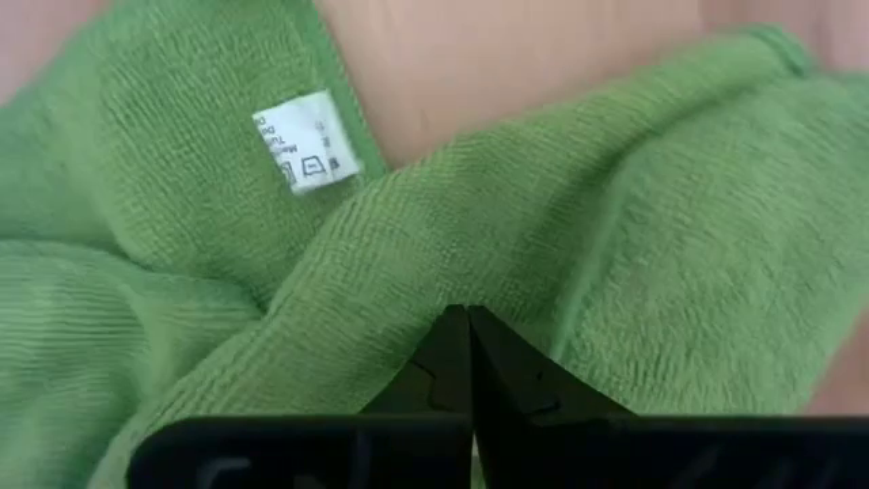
How much further along its pointing direction must the tool tip go to reach the level of the white care label at (x=288, y=121)? No need to be exact. Answer in a sentence.
I'd say 3 centimeters.
Which way is the white care label at (x=288, y=121) from the fingertips, left or right, and how far? No need to be exact. Tell me briefly.
Roughly 5 centimeters left for the white care label at (x=288, y=121).
